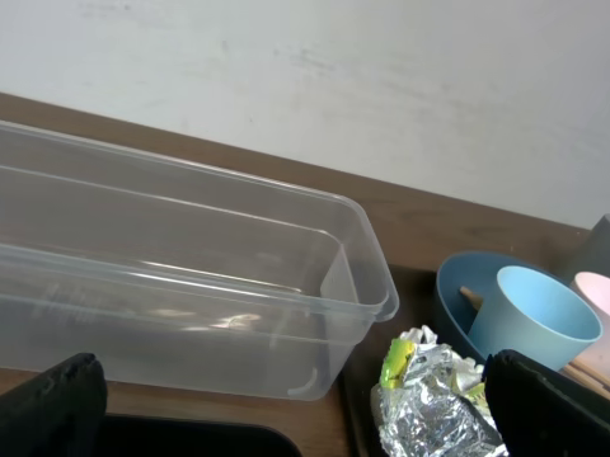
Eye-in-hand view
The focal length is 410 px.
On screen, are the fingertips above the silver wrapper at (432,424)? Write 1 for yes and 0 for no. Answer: 1
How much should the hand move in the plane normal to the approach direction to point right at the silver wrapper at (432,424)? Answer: 8.2 cm right, 13.5 cm down
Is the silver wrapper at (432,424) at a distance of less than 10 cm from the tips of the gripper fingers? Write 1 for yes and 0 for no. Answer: 0
